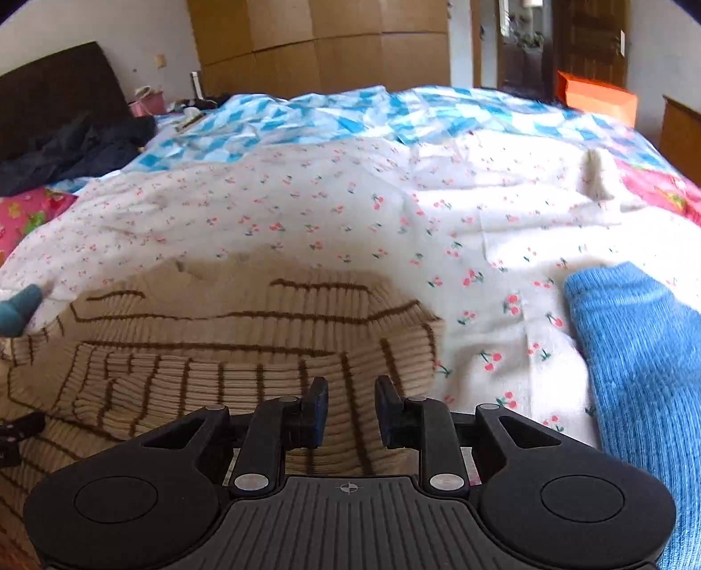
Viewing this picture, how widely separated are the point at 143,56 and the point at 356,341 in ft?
6.915

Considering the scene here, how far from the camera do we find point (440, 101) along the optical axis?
757 mm

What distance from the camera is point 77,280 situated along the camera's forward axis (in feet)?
1.108

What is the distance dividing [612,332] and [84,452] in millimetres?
360

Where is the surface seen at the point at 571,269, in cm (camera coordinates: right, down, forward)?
(19.2, -1.6, 24.3)

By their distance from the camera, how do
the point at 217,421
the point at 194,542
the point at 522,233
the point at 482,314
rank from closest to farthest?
1. the point at 194,542
2. the point at 217,421
3. the point at 482,314
4. the point at 522,233

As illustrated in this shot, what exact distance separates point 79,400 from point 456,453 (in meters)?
0.277

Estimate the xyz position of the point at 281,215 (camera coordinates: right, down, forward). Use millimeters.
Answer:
(-76, -79, 364)

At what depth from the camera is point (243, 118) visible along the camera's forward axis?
90.9 cm

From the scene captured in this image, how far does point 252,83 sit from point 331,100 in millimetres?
1485

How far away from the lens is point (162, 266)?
0.298 meters

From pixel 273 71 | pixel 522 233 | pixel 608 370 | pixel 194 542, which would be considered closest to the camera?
pixel 194 542

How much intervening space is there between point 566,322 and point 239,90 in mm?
2443

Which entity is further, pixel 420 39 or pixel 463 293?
pixel 420 39

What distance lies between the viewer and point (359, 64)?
180.7 cm

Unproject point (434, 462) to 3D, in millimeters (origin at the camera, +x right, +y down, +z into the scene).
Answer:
(17, 36, 60)

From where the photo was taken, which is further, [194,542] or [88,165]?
[88,165]

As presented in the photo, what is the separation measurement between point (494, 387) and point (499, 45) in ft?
14.248

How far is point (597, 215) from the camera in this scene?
10.35 inches

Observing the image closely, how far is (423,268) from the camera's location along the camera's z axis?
27.6 cm

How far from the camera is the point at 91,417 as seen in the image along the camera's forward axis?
0.587 ft

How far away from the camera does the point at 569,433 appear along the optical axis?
0.144 meters

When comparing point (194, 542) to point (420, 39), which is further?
point (420, 39)
